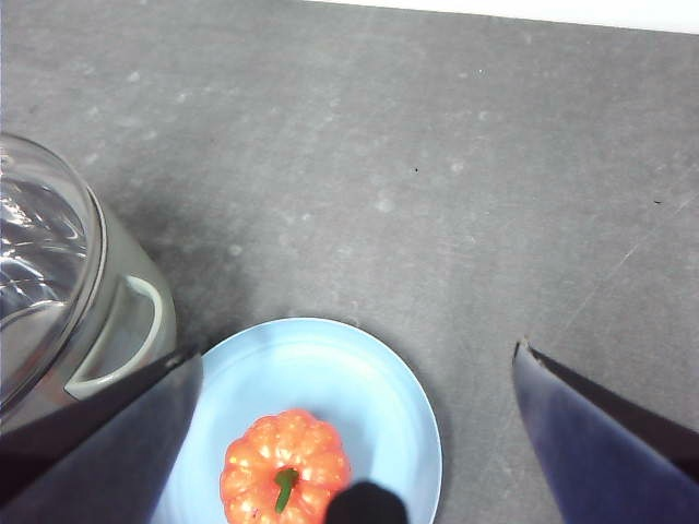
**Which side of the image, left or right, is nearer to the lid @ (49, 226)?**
left

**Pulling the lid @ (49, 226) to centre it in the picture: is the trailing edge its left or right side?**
left

